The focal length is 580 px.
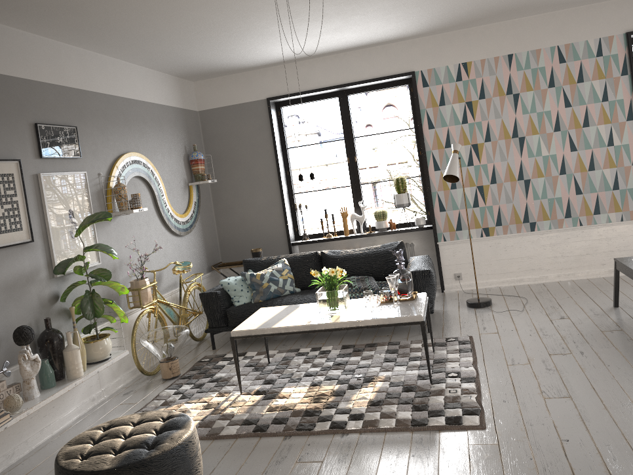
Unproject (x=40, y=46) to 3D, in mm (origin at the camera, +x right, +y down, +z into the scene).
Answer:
(-2203, -1528, 4541)

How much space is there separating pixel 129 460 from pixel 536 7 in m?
5.68

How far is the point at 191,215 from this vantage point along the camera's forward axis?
6769 mm

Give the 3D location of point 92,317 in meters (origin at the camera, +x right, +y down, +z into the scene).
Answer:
(-1.68, 0.60, 4.40)

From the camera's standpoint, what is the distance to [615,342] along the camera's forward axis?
4440mm

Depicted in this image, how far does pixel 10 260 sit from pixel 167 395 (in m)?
1.59

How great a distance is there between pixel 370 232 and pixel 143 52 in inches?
130

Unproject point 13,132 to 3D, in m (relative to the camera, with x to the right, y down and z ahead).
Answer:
(-2.20, -0.77, 4.16)

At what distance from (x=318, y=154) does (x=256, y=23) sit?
33.6 meters

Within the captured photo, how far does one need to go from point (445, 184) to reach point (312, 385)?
331 cm

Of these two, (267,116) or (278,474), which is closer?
(278,474)

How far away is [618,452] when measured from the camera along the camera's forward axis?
2946mm

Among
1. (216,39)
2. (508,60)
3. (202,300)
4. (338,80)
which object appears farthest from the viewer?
(338,80)

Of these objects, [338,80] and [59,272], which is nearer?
[59,272]

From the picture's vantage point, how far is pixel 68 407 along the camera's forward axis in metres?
4.47

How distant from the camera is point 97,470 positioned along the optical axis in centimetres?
282

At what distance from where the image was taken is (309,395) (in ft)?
13.9

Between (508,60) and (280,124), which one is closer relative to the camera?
(508,60)

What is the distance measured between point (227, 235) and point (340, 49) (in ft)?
8.93

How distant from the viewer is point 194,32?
507cm

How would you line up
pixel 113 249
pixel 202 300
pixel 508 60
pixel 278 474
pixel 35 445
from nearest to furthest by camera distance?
pixel 278 474, pixel 35 445, pixel 113 249, pixel 202 300, pixel 508 60

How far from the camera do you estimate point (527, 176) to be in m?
6.57

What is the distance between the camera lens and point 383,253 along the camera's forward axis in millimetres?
5943
